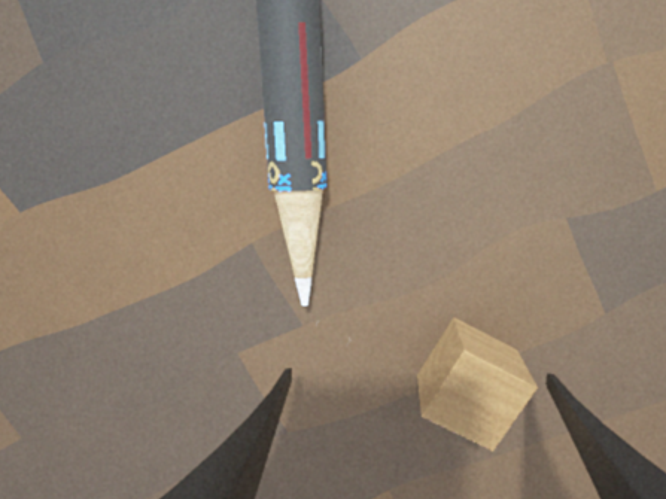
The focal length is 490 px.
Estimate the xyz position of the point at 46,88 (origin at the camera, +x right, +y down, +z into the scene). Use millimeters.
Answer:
(-96, -54, 172)

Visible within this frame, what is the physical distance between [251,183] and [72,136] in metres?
0.063

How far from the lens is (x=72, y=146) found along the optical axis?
0.577ft

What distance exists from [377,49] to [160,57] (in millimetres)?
72

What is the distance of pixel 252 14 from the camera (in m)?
0.157

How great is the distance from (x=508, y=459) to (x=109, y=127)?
0.193m

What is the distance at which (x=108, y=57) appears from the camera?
16.6cm

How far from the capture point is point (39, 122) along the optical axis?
0.175 m

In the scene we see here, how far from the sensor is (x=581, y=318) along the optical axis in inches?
6.72

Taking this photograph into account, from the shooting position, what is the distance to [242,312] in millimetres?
185

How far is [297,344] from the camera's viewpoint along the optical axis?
7.33 inches

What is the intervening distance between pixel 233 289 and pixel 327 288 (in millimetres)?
35

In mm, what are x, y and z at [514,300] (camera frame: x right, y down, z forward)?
(66, 18, 172)

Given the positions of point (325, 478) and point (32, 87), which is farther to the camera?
point (325, 478)

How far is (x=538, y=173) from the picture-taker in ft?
0.523

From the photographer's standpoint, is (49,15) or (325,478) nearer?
(49,15)
